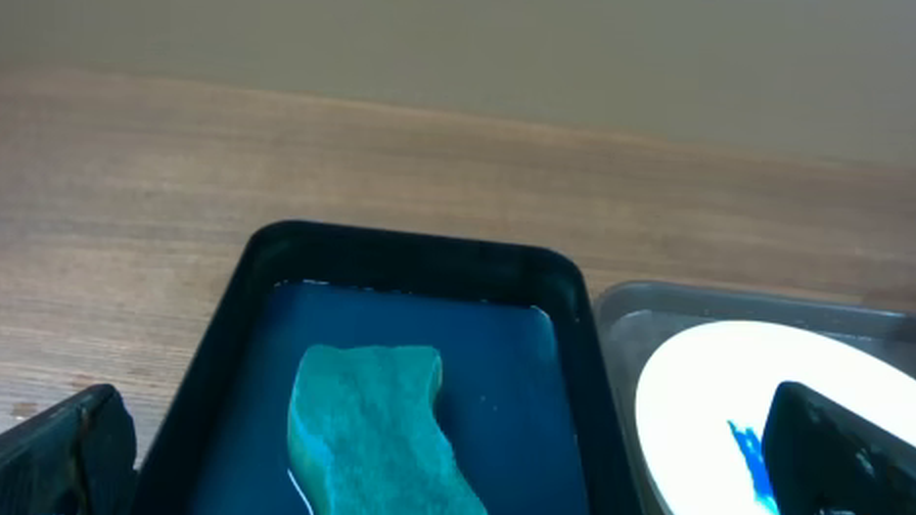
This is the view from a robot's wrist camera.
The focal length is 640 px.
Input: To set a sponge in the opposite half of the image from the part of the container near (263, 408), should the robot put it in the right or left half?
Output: right
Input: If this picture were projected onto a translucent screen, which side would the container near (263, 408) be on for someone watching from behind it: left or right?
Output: right
